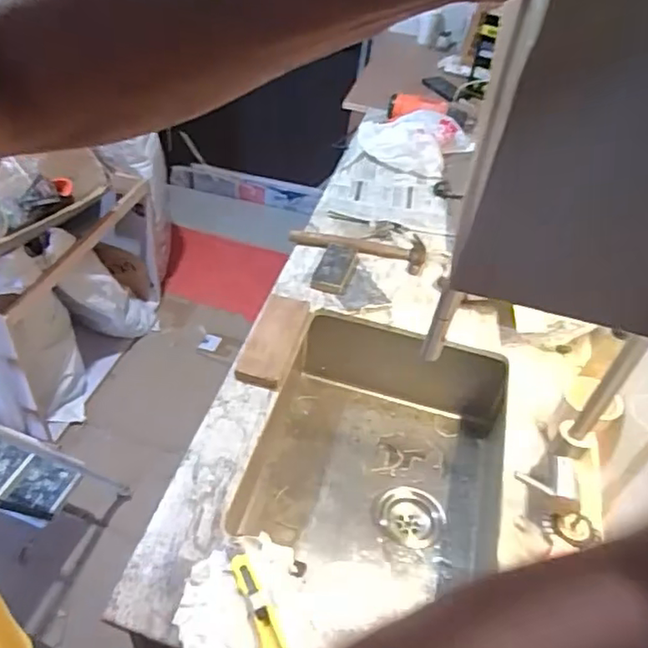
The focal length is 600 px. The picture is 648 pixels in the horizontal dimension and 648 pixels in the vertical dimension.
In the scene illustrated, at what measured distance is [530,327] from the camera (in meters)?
1.108

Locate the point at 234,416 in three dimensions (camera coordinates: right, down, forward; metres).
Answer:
(-0.149, 0.152, 0.961)

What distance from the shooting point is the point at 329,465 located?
46.88 inches

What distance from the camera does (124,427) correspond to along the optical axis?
81.69 inches

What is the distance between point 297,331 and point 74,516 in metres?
1.100

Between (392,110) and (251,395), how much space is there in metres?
1.094

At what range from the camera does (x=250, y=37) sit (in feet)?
0.941

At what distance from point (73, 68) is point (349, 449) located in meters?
1.029

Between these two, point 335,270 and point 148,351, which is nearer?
point 335,270

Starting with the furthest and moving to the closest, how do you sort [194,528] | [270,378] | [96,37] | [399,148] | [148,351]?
[148,351], [399,148], [270,378], [194,528], [96,37]

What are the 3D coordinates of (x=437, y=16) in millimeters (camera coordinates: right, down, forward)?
(401, -1105, 2246)

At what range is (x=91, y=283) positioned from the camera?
1.918 m

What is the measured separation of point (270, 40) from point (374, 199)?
1.219 m

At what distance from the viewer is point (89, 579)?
1630mm

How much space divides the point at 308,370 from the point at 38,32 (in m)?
1.090

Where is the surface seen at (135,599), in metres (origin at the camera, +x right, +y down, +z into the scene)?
(-0.237, 0.346, 0.722)

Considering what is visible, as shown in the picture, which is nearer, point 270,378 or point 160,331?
point 270,378

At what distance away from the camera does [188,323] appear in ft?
7.979

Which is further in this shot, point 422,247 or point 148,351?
point 148,351

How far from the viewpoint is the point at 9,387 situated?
1.679m

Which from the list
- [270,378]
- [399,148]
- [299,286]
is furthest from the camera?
[399,148]

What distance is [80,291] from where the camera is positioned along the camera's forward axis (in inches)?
74.47

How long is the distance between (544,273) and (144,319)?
2.239 metres
